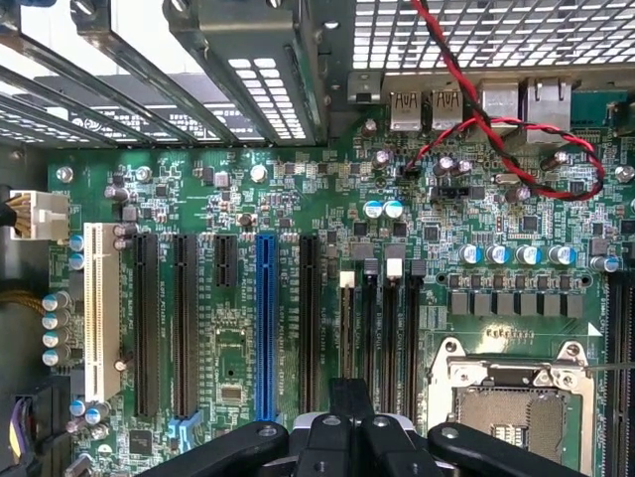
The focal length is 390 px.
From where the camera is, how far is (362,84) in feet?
0.524

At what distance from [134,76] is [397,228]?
12.6 centimetres

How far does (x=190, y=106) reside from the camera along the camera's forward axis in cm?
13.4

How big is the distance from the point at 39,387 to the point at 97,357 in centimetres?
3.4

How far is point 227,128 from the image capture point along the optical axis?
16.7 centimetres

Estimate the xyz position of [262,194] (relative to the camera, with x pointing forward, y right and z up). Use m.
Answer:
(0.192, -0.027, 0.024)

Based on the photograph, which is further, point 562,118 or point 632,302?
point 632,302

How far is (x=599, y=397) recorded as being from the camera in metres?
0.182

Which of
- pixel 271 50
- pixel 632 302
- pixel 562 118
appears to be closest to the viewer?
pixel 271 50

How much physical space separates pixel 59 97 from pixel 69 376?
0.476ft

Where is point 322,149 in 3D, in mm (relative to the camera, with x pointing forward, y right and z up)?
(189, 3, 45)

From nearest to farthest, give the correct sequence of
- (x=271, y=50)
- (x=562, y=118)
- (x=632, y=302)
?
(x=271, y=50)
(x=562, y=118)
(x=632, y=302)

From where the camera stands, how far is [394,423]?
0.107 metres

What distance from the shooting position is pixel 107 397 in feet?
0.615

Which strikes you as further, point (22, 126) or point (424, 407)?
point (424, 407)

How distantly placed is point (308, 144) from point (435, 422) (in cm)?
14.7

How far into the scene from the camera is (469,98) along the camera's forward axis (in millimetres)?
80

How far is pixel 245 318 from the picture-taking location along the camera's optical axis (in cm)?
19.4

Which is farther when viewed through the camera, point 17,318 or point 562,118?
point 17,318

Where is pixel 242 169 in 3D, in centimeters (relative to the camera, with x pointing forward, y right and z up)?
(19.2, -3.6, 3.6)

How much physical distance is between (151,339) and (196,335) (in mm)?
22

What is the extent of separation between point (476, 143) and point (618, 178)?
0.067 meters

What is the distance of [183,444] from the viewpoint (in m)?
0.182
